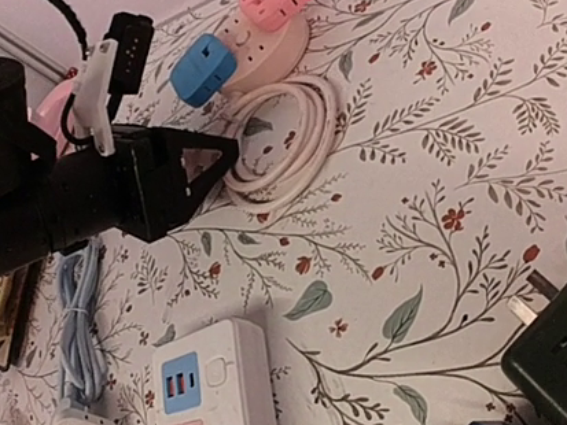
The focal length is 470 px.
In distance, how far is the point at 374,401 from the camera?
0.732ft

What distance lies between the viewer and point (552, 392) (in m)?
0.129

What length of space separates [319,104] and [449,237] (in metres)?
0.151

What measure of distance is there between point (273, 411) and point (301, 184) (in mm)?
149

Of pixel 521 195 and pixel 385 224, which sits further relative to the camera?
pixel 385 224

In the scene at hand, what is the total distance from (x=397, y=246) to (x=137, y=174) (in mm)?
157

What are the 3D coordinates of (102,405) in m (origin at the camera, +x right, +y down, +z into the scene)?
(-0.159, 0.160, 0.359)

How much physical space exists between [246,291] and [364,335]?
0.095 meters

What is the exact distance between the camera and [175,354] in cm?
28.1

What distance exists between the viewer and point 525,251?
207mm

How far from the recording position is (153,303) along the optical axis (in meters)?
0.364

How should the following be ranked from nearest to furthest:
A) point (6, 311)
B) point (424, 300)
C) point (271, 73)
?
point (424, 300) → point (271, 73) → point (6, 311)

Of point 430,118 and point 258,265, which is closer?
point 430,118

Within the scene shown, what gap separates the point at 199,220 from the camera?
36.8 cm

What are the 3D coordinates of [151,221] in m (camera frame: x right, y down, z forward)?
(-0.082, 0.005, 0.284)

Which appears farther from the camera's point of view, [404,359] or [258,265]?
[258,265]

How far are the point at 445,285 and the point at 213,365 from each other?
0.449 feet

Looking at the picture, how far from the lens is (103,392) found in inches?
14.30

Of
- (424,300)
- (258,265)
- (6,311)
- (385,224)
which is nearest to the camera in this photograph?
(424,300)

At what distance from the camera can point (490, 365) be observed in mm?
195

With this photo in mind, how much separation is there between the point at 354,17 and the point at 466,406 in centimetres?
30.3

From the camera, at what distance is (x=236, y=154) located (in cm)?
35.2

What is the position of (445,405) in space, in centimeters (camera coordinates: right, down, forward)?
(7.6, 9.2, 20.0)
